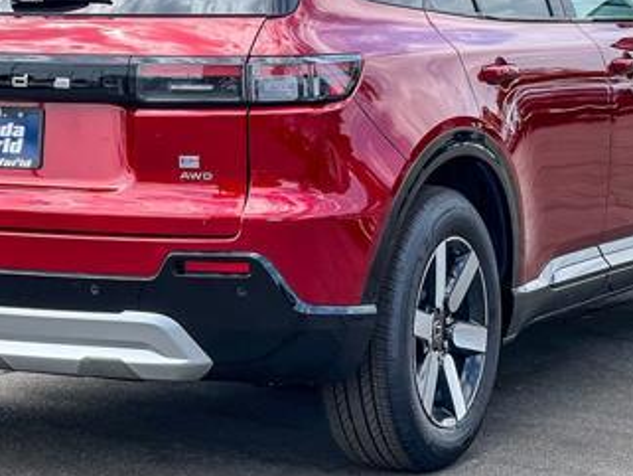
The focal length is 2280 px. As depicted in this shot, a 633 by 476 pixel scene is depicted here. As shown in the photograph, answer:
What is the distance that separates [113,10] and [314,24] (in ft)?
1.75

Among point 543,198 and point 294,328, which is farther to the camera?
point 543,198

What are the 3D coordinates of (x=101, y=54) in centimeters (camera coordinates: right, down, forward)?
(-55, -47, 588)

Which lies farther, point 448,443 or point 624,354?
point 624,354

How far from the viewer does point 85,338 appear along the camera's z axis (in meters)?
5.89

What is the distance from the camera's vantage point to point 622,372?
792 centimetres

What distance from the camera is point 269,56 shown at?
229 inches

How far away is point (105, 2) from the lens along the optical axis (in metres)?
6.04

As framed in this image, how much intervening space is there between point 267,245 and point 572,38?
1.90m

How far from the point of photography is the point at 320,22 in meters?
5.98

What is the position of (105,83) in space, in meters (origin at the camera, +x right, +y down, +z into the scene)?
(-0.54, -0.40, 5.86)

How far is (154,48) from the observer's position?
5.84 metres

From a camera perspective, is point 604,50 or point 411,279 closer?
point 411,279

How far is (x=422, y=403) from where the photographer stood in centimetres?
636

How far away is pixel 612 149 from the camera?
7.47 m

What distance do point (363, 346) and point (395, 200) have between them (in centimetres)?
40

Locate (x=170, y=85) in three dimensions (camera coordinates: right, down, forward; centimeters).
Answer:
(-37, -39, 582)

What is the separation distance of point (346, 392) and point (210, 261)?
0.64m

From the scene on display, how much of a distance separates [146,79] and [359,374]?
0.99 metres

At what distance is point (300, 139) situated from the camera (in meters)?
5.83

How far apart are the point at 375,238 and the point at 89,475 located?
3.70 ft
